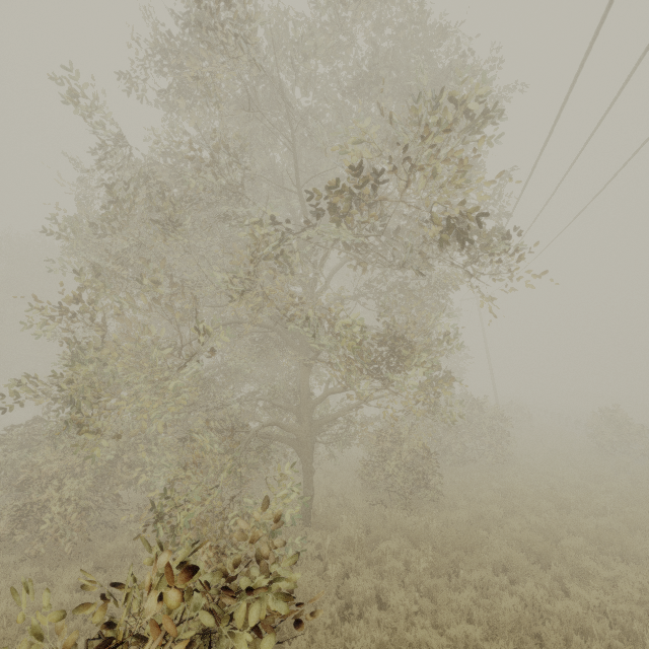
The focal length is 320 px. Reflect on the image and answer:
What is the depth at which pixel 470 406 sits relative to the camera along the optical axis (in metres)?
16.8

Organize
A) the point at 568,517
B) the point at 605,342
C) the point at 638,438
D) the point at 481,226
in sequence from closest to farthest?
the point at 481,226 < the point at 568,517 < the point at 638,438 < the point at 605,342

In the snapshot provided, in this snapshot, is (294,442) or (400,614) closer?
(400,614)

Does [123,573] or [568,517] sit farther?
[568,517]

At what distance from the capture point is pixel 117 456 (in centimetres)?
974

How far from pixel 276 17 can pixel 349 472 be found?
16.3 meters

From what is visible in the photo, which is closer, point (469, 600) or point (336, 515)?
point (469, 600)

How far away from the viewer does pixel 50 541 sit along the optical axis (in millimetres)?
8367

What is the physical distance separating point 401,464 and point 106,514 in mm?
9701

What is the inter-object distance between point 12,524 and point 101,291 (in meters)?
6.62

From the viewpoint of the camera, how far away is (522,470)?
15281 mm

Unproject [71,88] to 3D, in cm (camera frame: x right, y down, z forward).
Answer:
(-450, -419, 577)

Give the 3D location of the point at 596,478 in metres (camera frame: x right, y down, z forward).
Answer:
(11.49, 6.48, 13.70)

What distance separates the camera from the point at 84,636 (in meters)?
5.84

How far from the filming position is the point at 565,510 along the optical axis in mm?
11148

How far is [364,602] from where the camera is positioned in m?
6.85

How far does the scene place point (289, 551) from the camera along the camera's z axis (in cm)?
648

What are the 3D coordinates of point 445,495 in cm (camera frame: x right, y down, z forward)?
(444, 626, 1189)

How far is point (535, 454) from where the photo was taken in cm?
1783

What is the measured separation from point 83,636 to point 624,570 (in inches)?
443

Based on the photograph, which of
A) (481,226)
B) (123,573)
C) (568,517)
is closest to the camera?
(481,226)
